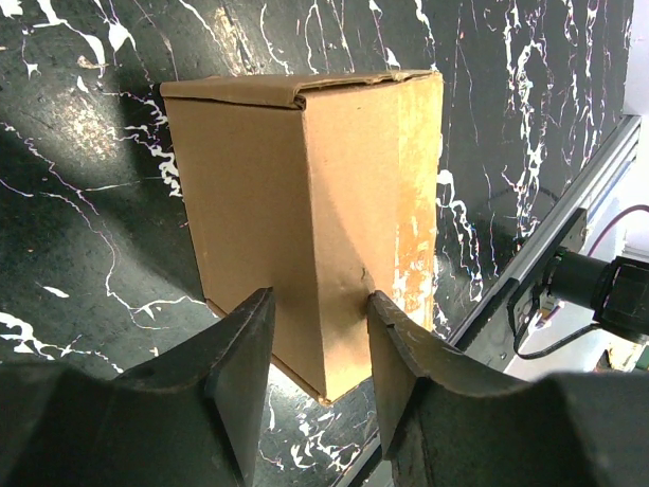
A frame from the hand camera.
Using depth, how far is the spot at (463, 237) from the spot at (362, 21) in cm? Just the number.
21.9
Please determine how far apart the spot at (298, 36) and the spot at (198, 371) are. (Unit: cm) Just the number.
19.1
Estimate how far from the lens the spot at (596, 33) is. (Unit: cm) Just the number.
45.2
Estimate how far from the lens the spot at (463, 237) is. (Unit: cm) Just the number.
38.5
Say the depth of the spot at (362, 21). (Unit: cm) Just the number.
23.9
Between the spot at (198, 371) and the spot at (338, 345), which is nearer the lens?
spot at (198, 371)
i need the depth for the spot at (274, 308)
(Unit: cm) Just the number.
15.3
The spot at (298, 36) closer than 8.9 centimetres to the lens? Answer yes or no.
No
